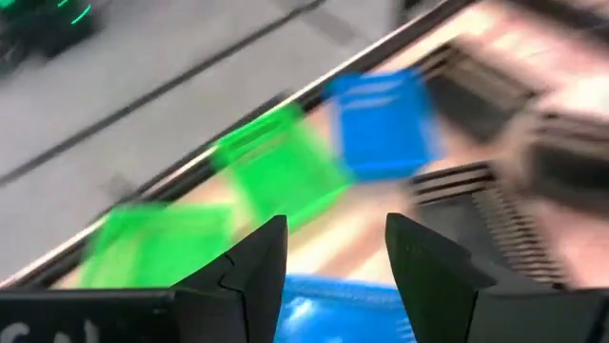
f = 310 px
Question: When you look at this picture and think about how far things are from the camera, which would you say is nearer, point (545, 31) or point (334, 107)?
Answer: Point (334, 107)

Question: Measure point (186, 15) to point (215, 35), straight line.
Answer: 0.36 metres

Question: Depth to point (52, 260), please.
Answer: 0.41 metres

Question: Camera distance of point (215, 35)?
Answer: 2.01 metres

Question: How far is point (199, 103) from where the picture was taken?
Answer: 1.71 metres

